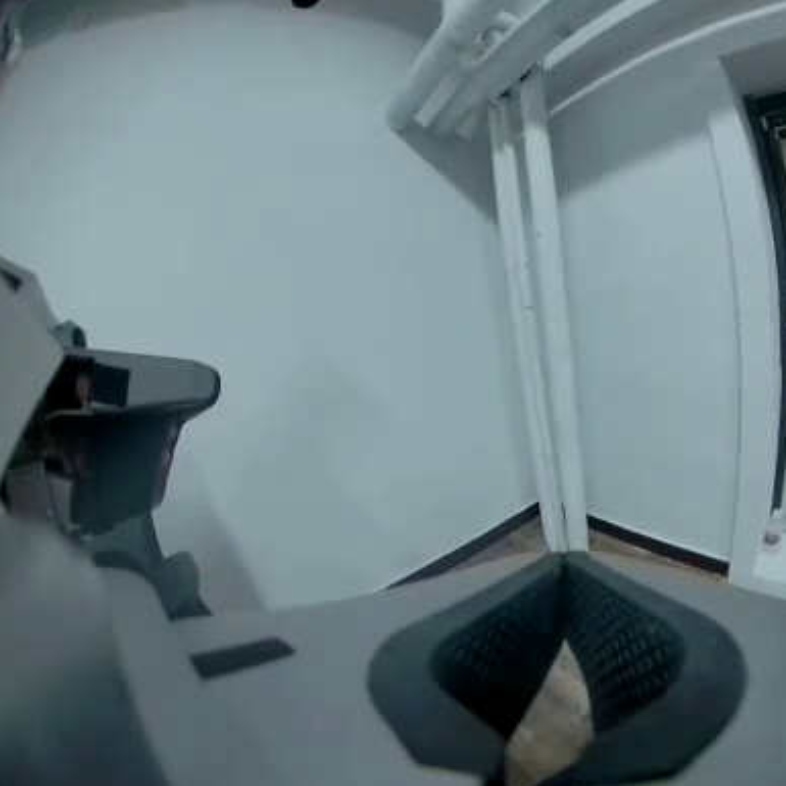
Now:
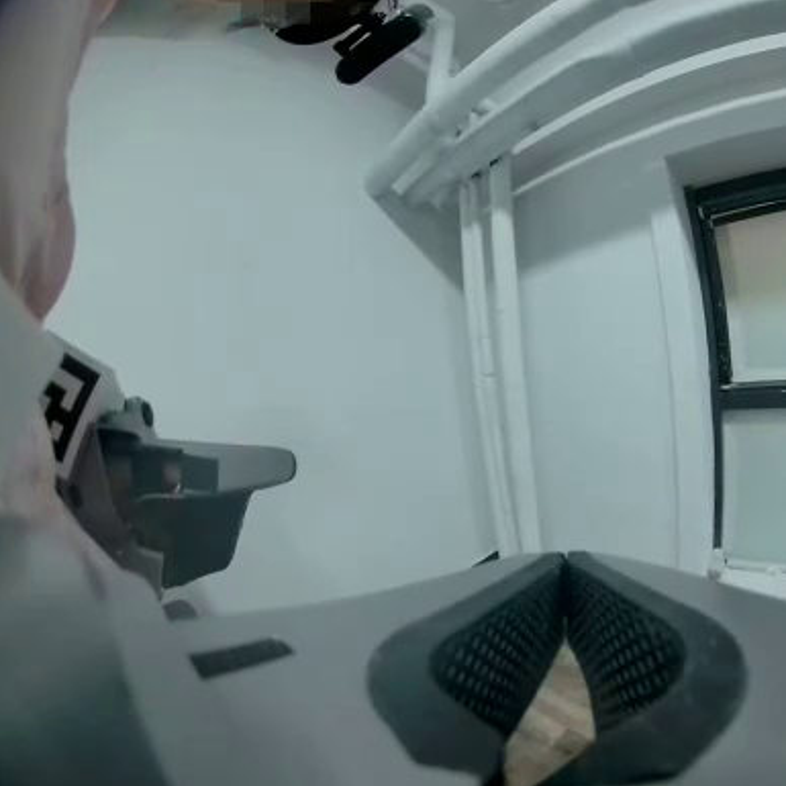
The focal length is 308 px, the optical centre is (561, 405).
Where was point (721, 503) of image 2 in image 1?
[784, 458]
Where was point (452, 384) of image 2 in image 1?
[490, 325]
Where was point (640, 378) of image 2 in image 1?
[699, 308]
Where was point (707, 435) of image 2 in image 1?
[773, 380]
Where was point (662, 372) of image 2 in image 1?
[726, 301]
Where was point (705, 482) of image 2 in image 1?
[771, 432]
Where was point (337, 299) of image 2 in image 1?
[363, 236]
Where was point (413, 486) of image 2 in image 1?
[450, 432]
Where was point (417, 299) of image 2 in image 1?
[449, 234]
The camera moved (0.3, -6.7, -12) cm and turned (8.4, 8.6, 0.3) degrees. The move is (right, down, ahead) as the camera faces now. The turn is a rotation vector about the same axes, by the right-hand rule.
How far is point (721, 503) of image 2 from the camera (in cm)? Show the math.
Same point in image 1: (784, 458)
Lens distortion: too large to triangulate
Depth by eye ≈ 124.6 cm
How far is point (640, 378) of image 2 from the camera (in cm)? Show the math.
Same point in image 1: (699, 308)
Lens distortion: too large to triangulate
Depth by eye ≈ 110.1 cm
